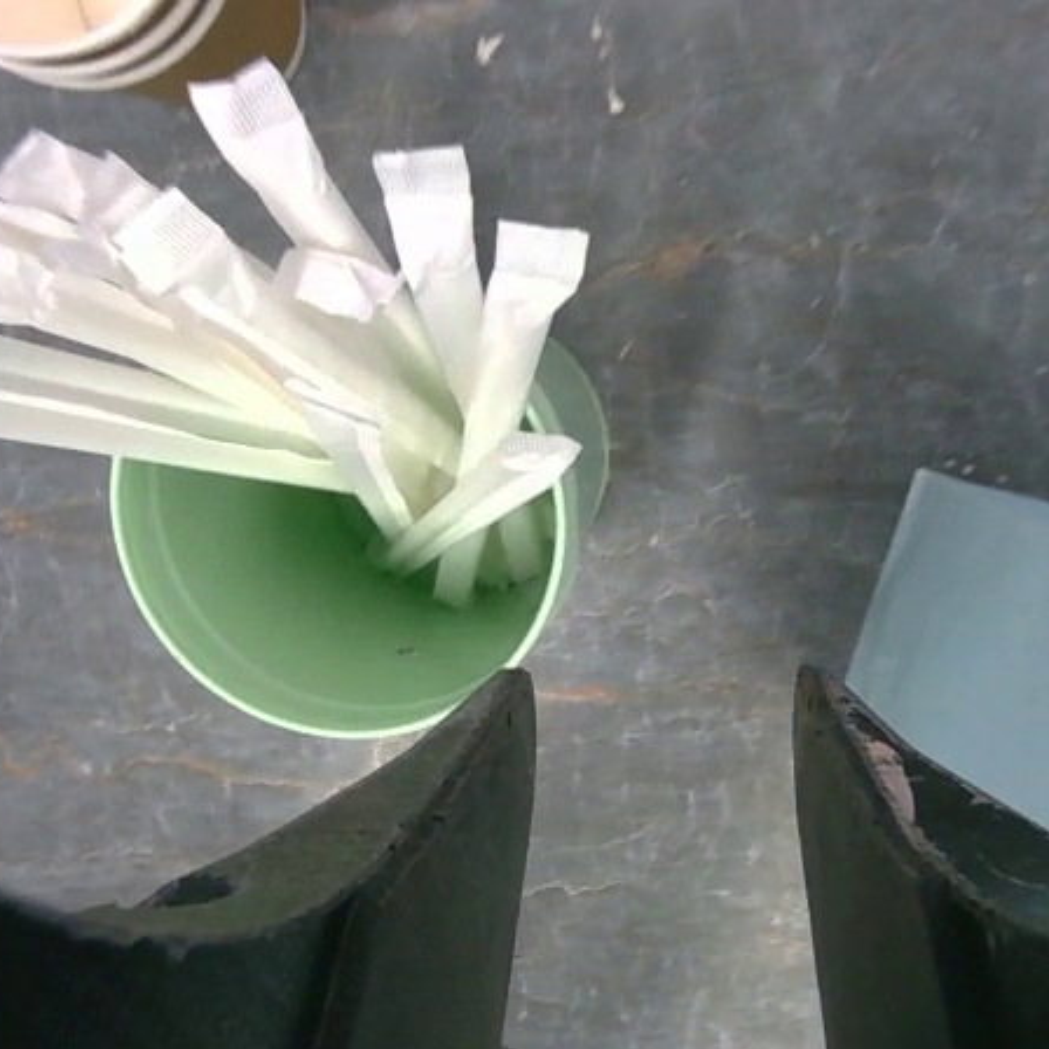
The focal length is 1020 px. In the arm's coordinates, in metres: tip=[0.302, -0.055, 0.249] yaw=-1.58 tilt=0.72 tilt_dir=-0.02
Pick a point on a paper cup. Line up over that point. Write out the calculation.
Paper cup: at (324, 642)
Going straight down, the gripper lands at: (659, 510)
Error right in the picture: about -0.094 m
Error up in the picture: about -0.025 m
Picture right, in the arm's axes = (cos(yaw), sin(yaw)) = (cos(-1.58), sin(-1.58)) = (-0.009, -1.000)
Picture up, in the arm's axes = (-sin(yaw), cos(yaw)) = (1.000, -0.009)
Move = error right * picture right + error up * picture up = -0.094 * (-0.009, -1.000) + (-0.025) * (1.000, -0.009) = (-0.024, 0.094) m
New position = tip + move = (0.302, -0.055) + (-0.024, 0.094) = (0.278, 0.039) m
Distance to move = sqrt((-0.024)^2 + 0.094^2) = 0.097 m
Lined up to begin with (within 0.02 m)? 0.097 >= 0.02, so no
